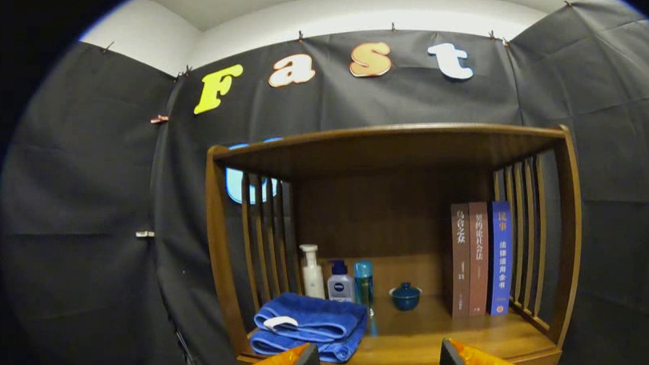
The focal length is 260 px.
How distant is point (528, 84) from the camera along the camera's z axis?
863mm

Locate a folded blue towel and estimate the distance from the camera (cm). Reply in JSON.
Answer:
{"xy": [309, 326], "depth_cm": 36.1}

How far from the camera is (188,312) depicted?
109.0cm

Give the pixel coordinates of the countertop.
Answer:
(437, 337)

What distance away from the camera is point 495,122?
2.968ft

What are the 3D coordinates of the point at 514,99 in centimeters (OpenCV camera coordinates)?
(79.7, -48.8, 90.0)

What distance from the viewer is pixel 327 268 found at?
0.670m

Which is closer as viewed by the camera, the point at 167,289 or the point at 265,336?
the point at 265,336

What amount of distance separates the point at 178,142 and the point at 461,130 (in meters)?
1.426

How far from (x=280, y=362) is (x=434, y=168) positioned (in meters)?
0.586

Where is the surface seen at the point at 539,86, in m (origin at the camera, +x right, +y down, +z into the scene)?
(0.899, -0.586, 0.817)

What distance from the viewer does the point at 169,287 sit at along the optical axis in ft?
3.543

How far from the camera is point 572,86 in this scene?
0.625 metres

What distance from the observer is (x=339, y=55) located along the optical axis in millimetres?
1164

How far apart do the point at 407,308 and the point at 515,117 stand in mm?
1000

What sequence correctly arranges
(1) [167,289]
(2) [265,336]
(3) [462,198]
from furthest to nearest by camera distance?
1. (1) [167,289]
2. (3) [462,198]
3. (2) [265,336]

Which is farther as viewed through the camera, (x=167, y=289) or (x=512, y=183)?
(x=167, y=289)

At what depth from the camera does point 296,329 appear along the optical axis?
35.8cm

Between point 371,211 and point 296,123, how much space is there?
0.647 meters

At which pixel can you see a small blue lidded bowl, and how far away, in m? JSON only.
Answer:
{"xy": [405, 296], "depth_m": 0.491}
